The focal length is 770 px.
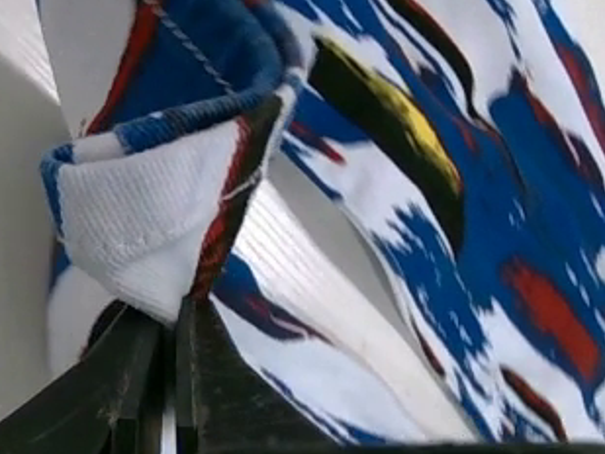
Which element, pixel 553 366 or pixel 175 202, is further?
pixel 553 366

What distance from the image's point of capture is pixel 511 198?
40.6 cm

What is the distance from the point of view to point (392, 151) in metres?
0.328

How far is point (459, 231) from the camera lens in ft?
1.261

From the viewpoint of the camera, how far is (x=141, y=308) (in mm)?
128

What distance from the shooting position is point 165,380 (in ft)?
0.437

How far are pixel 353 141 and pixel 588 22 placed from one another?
206mm

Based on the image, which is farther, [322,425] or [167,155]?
[322,425]

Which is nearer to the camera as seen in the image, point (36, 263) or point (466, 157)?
point (36, 263)

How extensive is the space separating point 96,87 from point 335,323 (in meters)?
0.254

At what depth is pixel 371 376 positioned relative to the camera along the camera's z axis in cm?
38.1

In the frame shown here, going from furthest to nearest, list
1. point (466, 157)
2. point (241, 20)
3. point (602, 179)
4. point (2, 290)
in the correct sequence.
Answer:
point (602, 179)
point (466, 157)
point (2, 290)
point (241, 20)

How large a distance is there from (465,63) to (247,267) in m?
0.140

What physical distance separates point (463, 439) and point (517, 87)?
192mm

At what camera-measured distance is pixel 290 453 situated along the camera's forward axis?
34mm

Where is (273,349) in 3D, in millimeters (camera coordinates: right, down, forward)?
(-13, 53, 333)

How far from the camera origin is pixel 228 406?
0.088m

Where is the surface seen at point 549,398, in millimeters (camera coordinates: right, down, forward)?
(143, 101, 470)

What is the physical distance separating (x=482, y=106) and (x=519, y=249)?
90mm

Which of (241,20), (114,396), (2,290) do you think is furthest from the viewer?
(2,290)

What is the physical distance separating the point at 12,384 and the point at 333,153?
0.511ft

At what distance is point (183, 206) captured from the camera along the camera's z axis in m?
0.130

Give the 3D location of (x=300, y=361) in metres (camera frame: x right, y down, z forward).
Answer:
(-0.002, 0.060, 0.348)
